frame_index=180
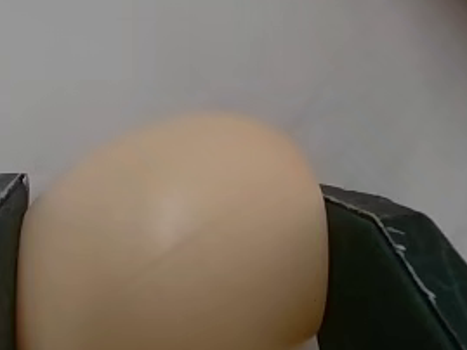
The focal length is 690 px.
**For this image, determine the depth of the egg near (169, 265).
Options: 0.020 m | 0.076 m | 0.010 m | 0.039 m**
0.076 m

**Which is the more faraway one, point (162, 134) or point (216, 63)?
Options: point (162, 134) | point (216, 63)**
point (216, 63)

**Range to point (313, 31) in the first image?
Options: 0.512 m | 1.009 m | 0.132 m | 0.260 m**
0.132 m

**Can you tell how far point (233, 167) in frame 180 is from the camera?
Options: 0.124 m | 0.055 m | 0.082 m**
0.082 m

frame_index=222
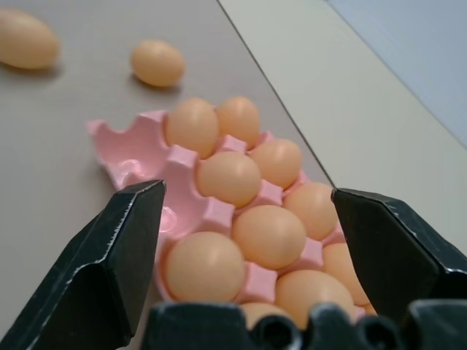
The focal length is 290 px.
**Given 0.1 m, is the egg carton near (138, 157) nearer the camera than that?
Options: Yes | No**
No

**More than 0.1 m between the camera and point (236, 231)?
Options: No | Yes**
Yes

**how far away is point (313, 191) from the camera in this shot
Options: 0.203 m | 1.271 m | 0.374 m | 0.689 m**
0.203 m

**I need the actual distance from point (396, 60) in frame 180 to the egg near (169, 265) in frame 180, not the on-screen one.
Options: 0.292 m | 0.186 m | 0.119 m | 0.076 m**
0.076 m

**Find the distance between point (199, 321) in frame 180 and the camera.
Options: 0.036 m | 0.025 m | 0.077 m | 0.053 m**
0.077 m

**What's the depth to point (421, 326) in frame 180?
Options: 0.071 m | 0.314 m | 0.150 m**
0.071 m

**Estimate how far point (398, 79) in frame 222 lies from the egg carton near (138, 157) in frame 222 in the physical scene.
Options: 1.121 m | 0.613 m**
0.613 m

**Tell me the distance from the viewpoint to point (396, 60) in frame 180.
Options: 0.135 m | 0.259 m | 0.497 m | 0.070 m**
0.135 m

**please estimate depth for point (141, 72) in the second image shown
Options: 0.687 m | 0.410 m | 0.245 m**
0.245 m

